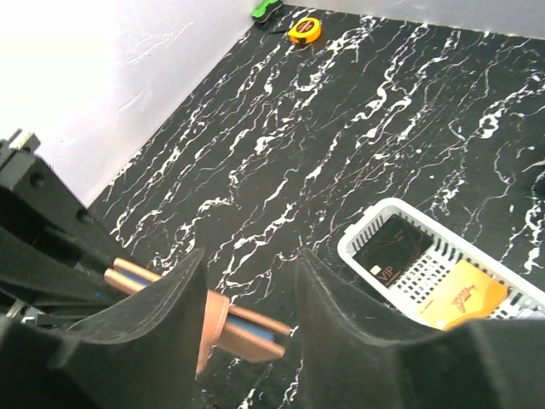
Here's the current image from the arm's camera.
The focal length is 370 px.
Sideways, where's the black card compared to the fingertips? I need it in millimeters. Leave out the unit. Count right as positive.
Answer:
+178
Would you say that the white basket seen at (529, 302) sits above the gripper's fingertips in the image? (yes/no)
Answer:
no
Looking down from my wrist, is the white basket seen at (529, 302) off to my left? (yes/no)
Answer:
no
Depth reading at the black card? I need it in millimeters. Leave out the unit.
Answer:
462
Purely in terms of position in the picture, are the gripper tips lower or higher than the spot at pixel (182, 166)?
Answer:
lower
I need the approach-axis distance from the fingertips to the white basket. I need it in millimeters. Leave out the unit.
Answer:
83
